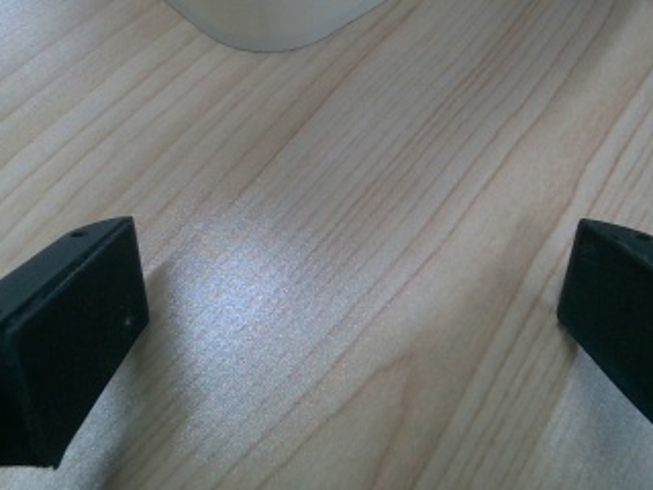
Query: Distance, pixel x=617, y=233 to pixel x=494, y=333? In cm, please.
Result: 3.6 cm.
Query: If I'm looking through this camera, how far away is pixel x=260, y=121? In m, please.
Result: 0.124 m.
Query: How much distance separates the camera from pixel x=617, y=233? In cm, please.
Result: 8.0 cm.
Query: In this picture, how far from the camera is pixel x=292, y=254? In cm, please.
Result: 10.9 cm.
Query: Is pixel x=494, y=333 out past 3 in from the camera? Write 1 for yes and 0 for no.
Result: 1
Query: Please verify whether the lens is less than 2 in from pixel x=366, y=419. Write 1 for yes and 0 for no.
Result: 0
